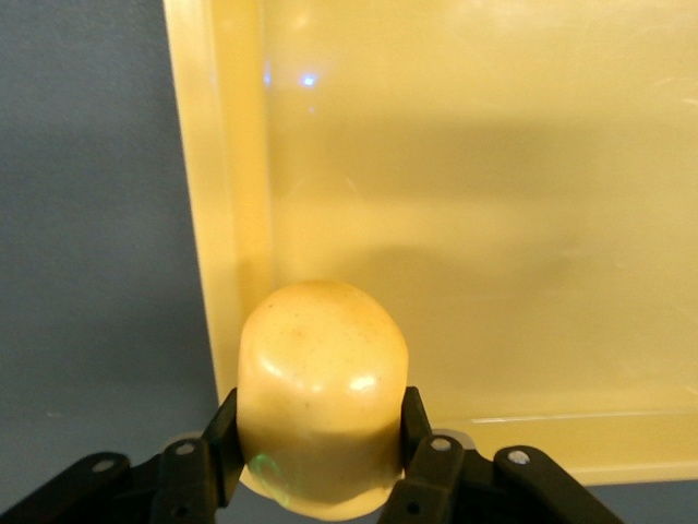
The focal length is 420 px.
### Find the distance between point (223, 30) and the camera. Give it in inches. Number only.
5.3

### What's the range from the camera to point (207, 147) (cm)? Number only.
14.6

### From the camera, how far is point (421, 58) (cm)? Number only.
16.1

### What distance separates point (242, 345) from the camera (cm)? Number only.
12.9

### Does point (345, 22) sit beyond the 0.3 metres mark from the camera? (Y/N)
N

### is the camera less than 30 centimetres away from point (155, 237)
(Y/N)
Y

